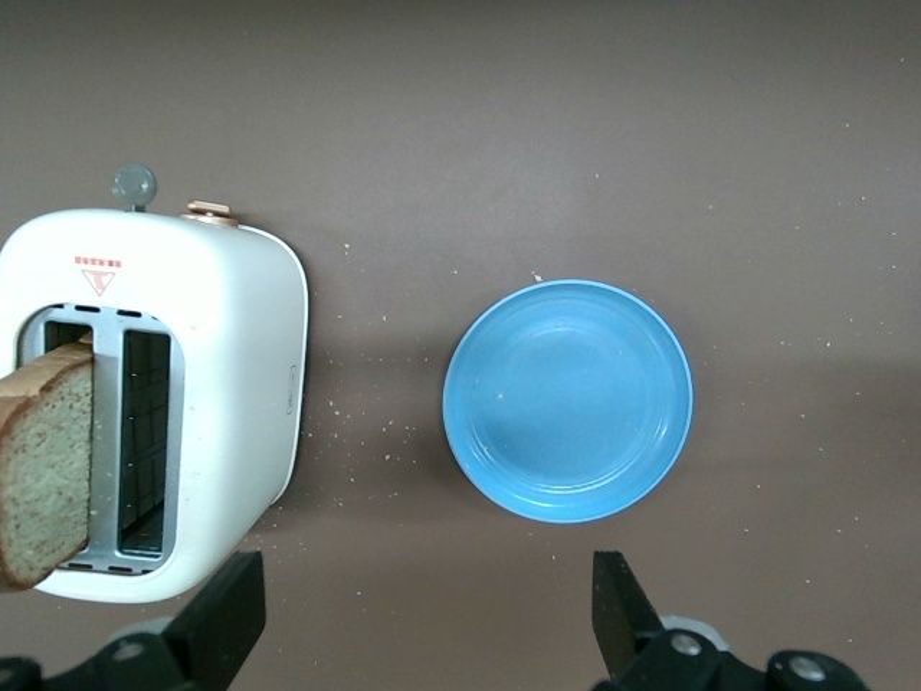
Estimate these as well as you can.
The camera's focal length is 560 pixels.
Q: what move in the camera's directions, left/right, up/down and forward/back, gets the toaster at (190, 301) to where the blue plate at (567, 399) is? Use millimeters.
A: right 228, down 66 and forward 171
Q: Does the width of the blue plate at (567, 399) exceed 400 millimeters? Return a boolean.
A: false
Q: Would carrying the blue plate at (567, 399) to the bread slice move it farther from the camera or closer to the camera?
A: closer
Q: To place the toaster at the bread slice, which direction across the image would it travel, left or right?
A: left
